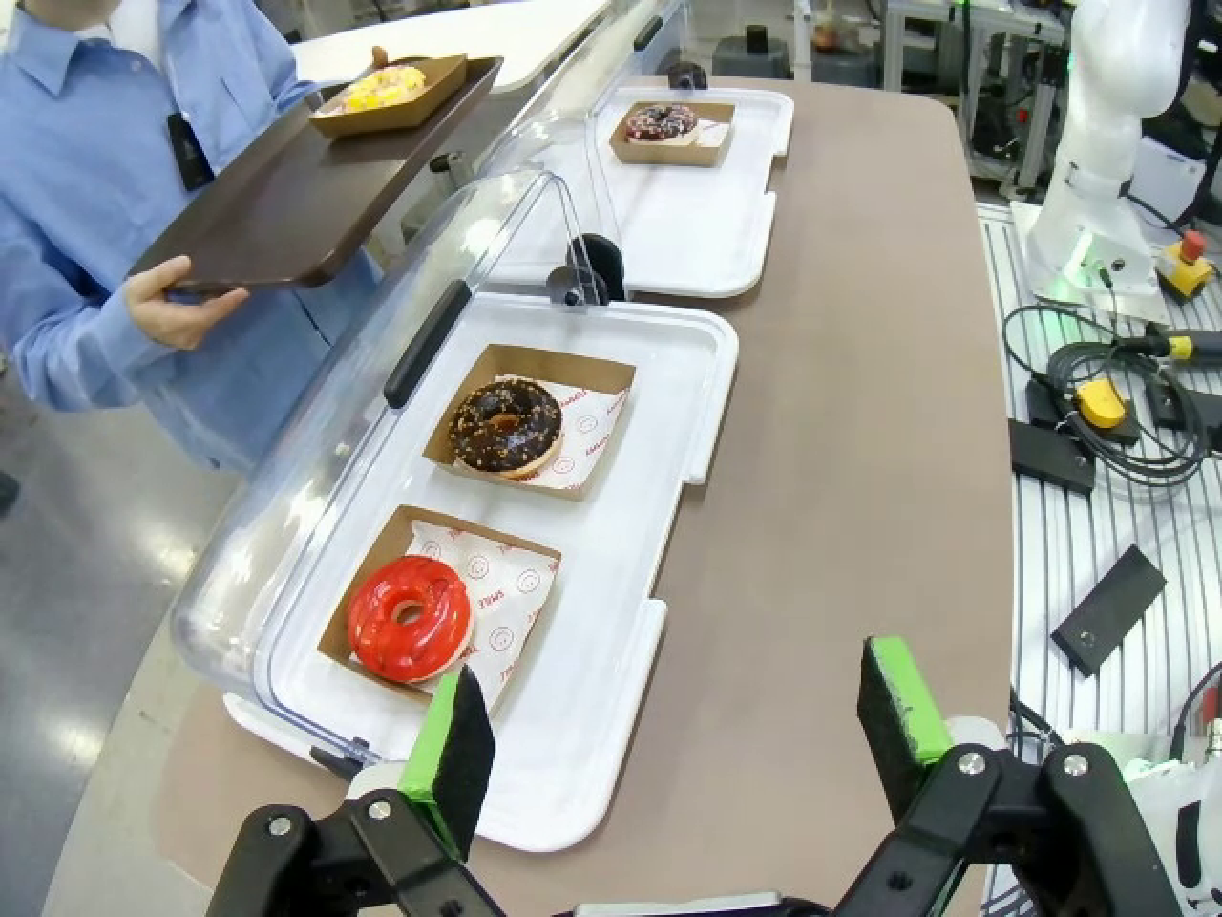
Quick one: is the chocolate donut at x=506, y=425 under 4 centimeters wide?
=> No
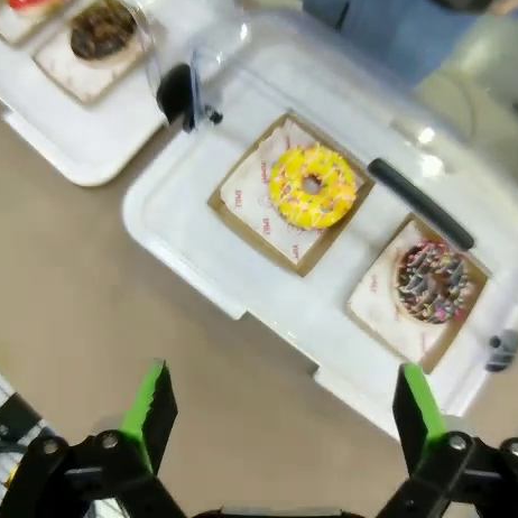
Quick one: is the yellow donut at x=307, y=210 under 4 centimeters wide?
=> No
